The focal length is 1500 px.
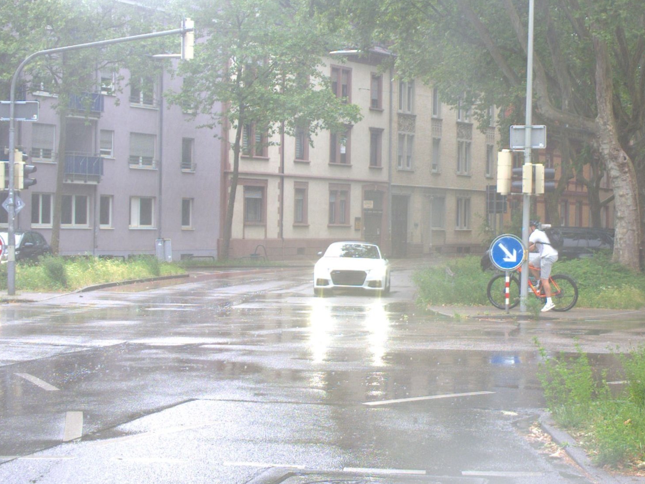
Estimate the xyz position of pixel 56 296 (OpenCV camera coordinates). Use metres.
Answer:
(-5.38, 1.10, 30.53)

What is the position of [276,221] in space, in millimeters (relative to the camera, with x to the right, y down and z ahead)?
(-2306, -1033, 76095)

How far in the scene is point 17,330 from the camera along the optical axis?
30.0 m

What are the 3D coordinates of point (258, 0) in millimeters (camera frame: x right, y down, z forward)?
(-2752, -10311, 64624)

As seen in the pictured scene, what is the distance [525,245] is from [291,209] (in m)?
49.7

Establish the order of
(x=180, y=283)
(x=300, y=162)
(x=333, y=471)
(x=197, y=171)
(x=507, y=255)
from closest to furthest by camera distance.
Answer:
(x=333, y=471), (x=507, y=255), (x=180, y=283), (x=197, y=171), (x=300, y=162)

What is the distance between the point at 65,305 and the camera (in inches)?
1188

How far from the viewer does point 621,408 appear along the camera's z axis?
35.8 feet

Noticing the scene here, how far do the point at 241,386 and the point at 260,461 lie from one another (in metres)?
4.05

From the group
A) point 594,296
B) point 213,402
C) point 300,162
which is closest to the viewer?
point 213,402

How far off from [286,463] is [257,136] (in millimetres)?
65569

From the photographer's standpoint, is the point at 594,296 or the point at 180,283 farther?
the point at 180,283

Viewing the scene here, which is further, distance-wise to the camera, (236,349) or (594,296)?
(594,296)

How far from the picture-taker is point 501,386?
27.6 m

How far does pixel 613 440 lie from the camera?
33.1ft

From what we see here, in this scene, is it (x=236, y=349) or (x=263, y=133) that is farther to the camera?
(x=263, y=133)

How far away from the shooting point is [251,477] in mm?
8871

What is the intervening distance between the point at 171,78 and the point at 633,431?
6072cm

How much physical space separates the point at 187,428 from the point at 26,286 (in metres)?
19.8

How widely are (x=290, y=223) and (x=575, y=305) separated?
150ft

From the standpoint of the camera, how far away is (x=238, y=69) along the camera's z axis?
64.4 m

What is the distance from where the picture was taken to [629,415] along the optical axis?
10.9 metres

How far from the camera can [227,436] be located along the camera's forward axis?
10.5 meters
